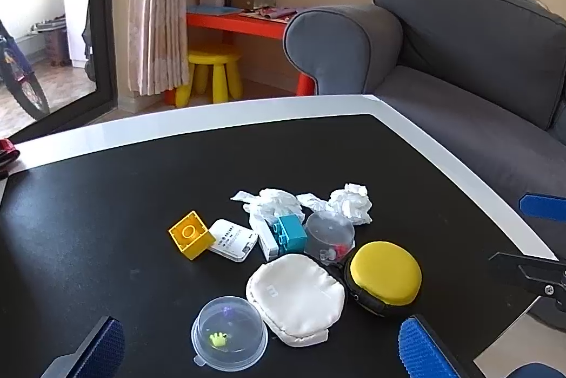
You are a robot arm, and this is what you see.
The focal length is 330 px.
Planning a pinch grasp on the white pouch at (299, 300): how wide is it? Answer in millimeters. Maybe 78 mm.
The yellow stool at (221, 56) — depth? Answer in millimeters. Close to 1336 mm.
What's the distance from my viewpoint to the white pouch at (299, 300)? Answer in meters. 0.272 m.
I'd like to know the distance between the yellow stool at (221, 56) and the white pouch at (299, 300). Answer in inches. Looks like 53.9 in.
